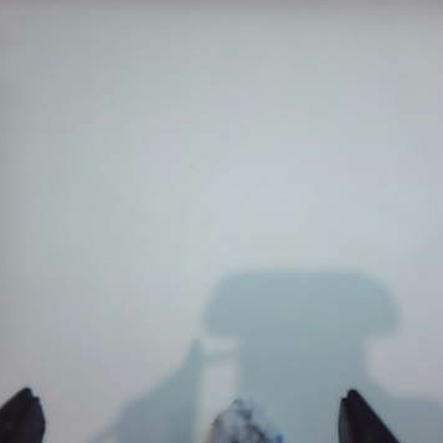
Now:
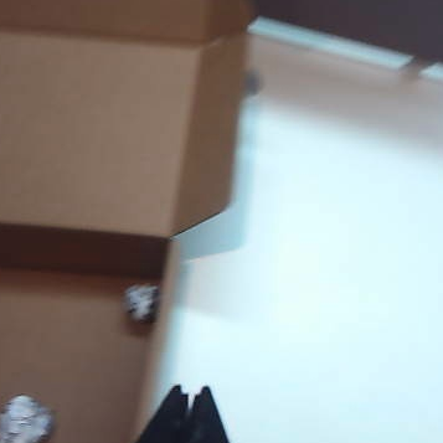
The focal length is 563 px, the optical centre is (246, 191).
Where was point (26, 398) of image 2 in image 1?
out of view
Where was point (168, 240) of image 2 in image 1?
out of view
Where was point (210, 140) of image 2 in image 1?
out of view
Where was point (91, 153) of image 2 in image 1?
out of view
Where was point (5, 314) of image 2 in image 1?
out of view
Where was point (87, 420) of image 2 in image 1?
out of view
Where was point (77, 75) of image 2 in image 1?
out of view
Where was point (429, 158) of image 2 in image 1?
[248, 4]
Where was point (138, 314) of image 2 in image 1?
out of view
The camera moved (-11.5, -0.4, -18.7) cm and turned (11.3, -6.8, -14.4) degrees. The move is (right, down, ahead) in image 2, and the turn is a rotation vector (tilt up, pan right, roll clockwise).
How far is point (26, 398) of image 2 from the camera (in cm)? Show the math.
Same point in image 1: out of view, so can't triangulate
Depth by eye ≈ 38.0 cm
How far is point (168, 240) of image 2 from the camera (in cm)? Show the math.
Same point in image 1: out of view, so can't triangulate
Depth by eye ≈ 41.3 cm
